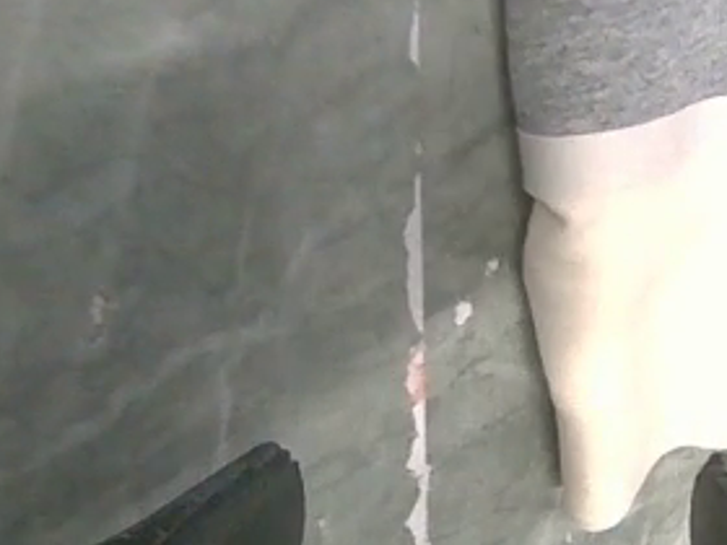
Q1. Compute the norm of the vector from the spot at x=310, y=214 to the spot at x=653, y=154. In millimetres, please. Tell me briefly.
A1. 55 millimetres or so.

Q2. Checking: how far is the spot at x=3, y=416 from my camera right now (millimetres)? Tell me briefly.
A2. Roughly 146 millimetres.

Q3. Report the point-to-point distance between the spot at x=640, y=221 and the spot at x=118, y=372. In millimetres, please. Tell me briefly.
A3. Approximately 83 millimetres.

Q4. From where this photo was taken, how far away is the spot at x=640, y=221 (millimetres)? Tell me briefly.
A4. Maybe 177 millimetres.

